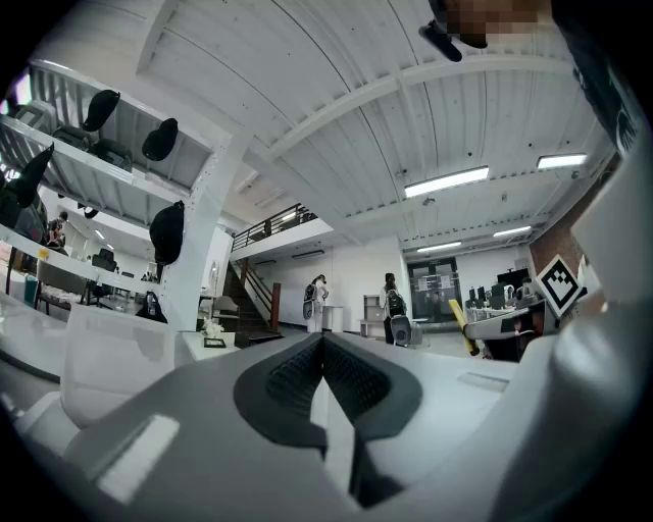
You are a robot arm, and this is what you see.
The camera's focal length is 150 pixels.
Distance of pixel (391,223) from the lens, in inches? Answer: 132.9 in.
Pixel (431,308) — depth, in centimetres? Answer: 473.7 cm.
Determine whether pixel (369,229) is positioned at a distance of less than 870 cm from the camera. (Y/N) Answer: Y.
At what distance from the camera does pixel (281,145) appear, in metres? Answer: 1.505 m.
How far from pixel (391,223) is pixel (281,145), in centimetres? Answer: 284.8 cm.
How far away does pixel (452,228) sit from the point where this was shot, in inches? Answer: 133.4 in.
